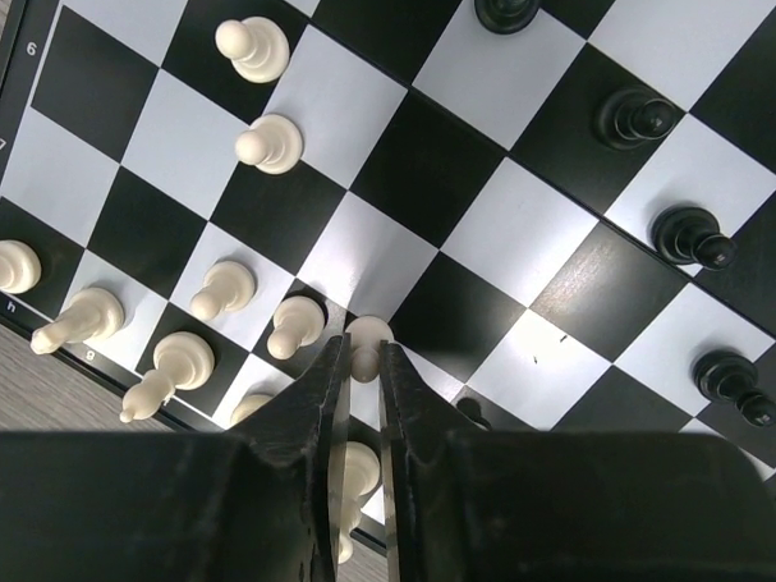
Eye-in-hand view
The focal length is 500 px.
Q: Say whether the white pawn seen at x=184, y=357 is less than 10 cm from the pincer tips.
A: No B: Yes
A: B
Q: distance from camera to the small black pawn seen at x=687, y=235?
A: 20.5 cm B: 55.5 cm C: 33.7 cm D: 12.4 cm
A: D
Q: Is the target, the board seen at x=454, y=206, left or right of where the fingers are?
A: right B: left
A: A
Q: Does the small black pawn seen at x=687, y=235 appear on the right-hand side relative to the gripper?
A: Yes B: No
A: A
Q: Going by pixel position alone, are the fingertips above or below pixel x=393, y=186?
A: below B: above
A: A
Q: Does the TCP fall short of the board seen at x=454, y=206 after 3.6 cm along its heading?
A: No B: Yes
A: A
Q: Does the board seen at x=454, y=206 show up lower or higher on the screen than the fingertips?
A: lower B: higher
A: B
